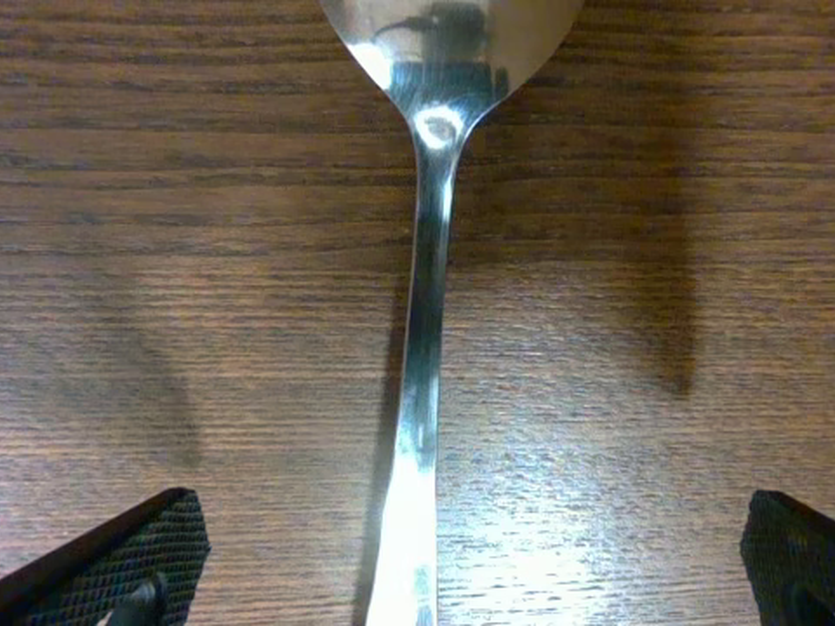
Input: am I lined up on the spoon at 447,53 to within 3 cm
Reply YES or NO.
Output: NO.
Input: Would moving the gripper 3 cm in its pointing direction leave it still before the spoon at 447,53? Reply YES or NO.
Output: NO.
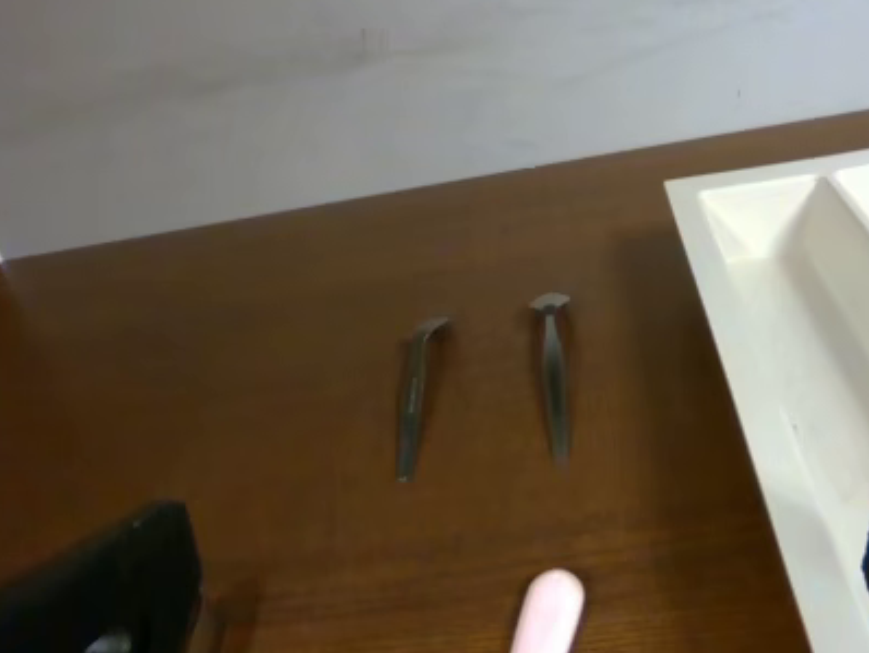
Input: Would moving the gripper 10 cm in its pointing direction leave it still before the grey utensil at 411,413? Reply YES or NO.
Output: YES.
